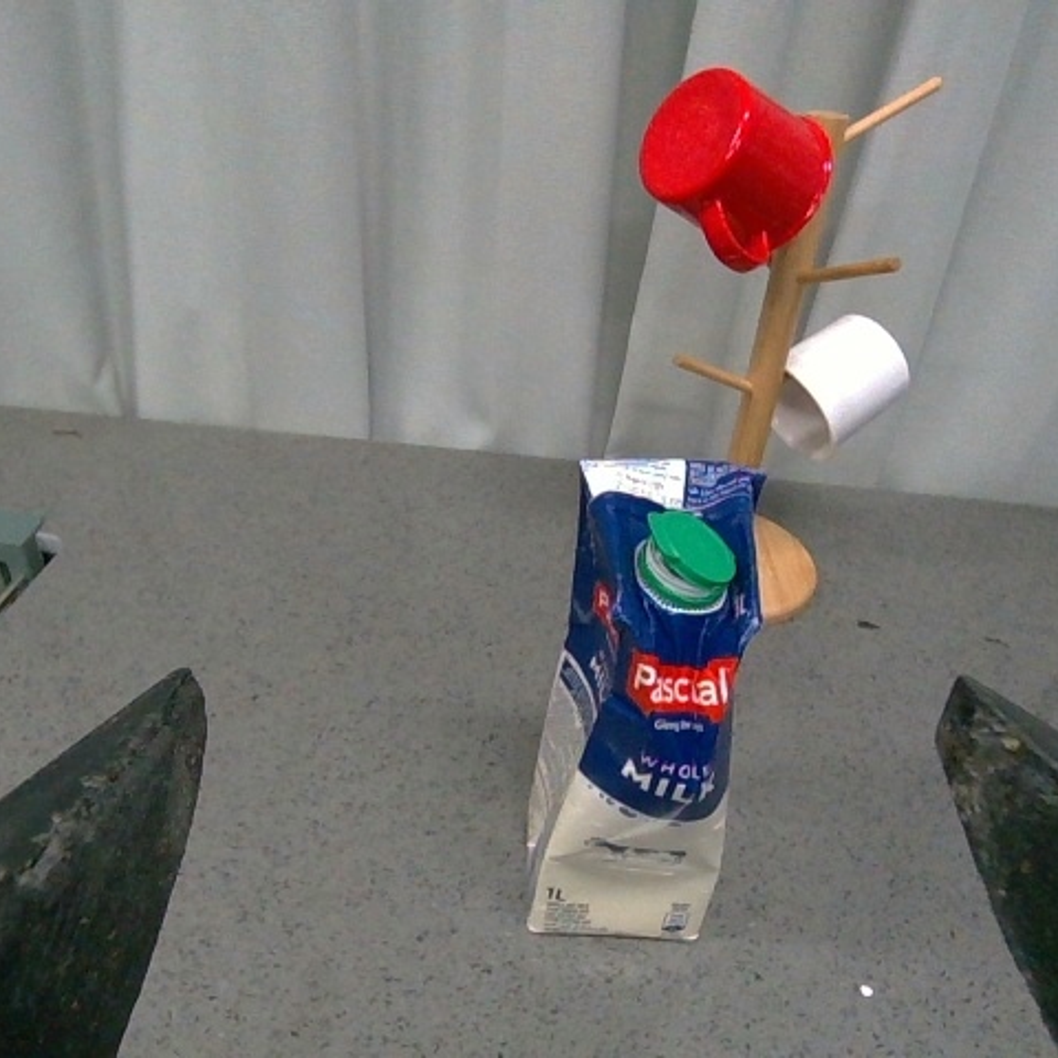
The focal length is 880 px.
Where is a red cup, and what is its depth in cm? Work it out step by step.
Position in the image: (737, 164)
Opposite edges: (669, 95), (804, 225)
Apparent span = √((804 − 669)² + (225 − 95)²) = 187 px
Actual span ≈ 9.3 cm
Distance from the camera = focal length × actual span / apparent span = 880 × 9.3 / 187 = 43.8 cm
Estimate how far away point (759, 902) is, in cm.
39.9
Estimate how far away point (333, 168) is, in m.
0.62
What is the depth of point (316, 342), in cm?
70.0
